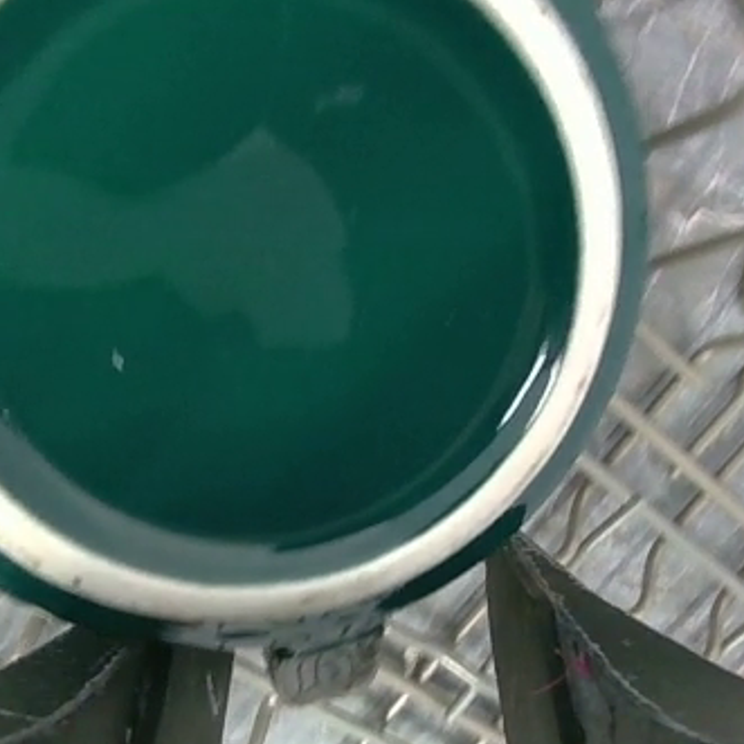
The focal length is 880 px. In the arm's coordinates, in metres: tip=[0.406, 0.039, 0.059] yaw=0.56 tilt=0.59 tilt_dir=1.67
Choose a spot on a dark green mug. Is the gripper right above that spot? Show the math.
Dark green mug: pixel (210, 212)
Where the gripper would land: (305, 460)
Gap right in the image: about -0.027 m
Gap up in the image: about 0.062 m
Image right, in the arm's axes = (cos(yaw), sin(yaw)) = (cos(0.56), sin(0.56)) = (0.847, 0.531)
Image up, in the arm's axes = (-sin(yaw), cos(yaw)) = (-0.531, 0.847)
Move = gap right * image right + gap up * image up = -0.027 * (0.847, 0.531) + 0.062 * (-0.531, 0.847) = (-0.056, 0.038) m
Goal = tip + move = (0.406, 0.039) + (-0.056, 0.038) = (0.350, 0.077) m
Distance to move = sqrt((-0.056)^2 + 0.038^2) = 0.068 m
Lined up (within 0.02 m)? 0.068 >= 0.02, so no
